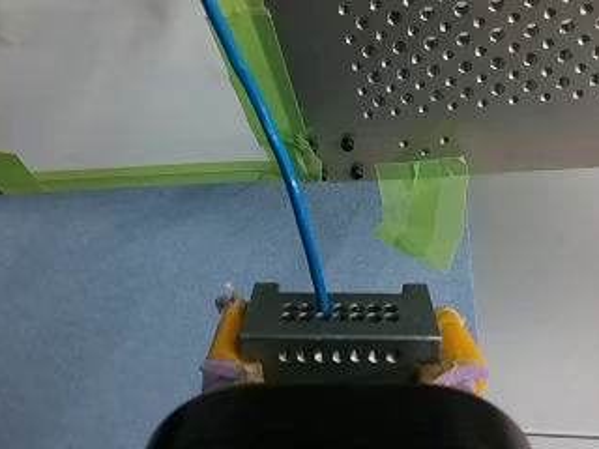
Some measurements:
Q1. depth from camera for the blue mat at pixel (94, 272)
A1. 661 millimetres.

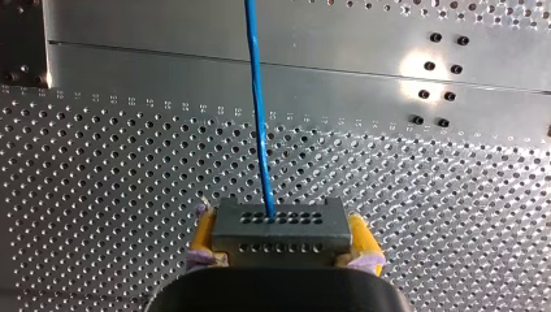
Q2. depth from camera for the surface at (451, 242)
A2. 501 millimetres.

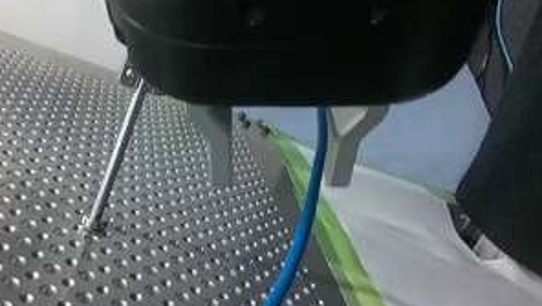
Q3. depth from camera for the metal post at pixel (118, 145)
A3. 355 millimetres.

